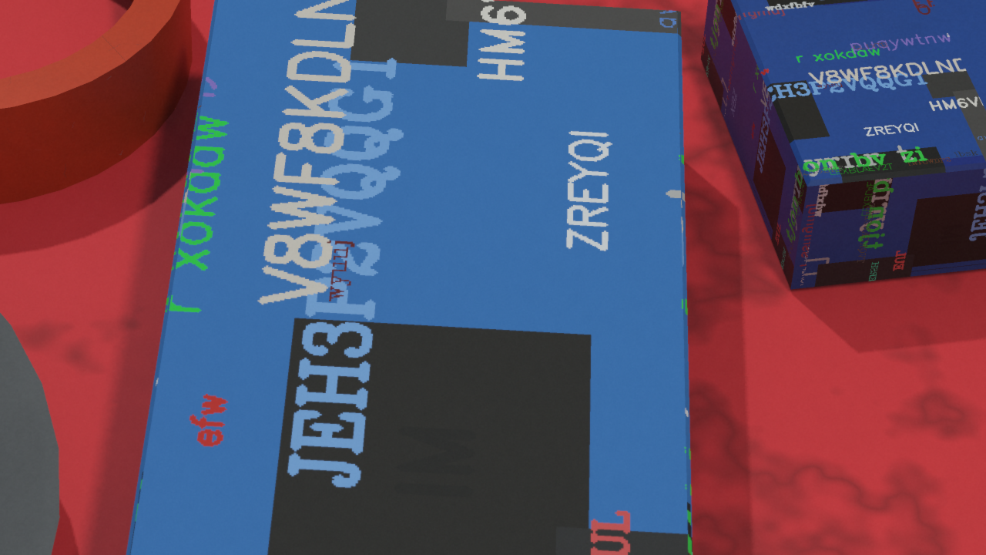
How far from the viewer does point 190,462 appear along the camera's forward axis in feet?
1.597

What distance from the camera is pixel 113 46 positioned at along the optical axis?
0.579 m

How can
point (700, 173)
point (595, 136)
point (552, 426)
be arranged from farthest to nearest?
point (700, 173), point (595, 136), point (552, 426)

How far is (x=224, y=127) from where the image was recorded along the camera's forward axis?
21.53 inches

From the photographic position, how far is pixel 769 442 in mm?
545

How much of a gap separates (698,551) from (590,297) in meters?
0.049

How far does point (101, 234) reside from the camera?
0.576 metres

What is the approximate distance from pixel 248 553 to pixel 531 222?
0.301 ft

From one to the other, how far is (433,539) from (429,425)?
2.5 centimetres

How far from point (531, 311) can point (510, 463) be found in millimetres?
36

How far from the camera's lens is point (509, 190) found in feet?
1.766

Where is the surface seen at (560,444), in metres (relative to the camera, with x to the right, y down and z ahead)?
(0.011, 0.027, 0.494)

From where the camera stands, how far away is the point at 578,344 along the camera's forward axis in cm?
51.1

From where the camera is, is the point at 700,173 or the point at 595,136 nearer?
the point at 595,136

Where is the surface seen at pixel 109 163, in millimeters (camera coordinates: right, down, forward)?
(-75, -23, 589)

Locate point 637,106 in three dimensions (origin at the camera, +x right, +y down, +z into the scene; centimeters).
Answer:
(2.7, -3.2, 55.7)

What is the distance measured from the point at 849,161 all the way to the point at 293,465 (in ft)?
0.436

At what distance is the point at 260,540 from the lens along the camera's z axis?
475 mm

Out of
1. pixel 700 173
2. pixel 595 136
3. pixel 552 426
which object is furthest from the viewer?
pixel 700 173

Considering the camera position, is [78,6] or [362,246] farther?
[78,6]

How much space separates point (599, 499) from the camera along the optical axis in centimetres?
48.5

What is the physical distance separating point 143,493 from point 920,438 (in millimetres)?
150
